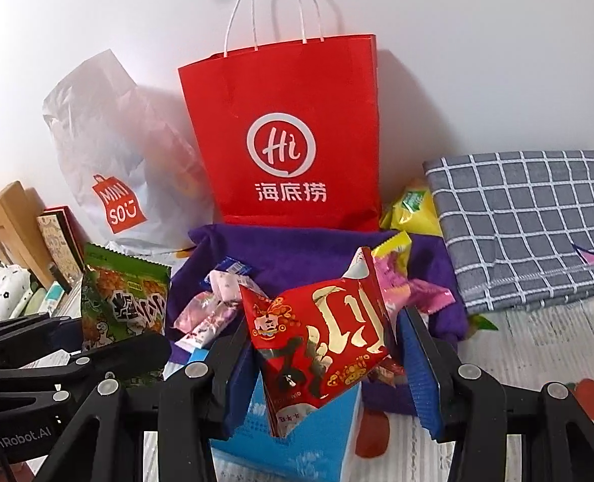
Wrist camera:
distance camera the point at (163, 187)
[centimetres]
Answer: around 39.8 cm
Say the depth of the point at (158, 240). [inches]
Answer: around 17.8 in
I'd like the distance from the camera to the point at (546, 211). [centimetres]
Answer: around 32.9 cm
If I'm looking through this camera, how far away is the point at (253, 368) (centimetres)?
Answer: around 9.5 cm
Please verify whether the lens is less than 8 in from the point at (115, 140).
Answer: no
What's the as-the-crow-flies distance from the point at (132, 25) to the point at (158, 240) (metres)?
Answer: around 0.366 m
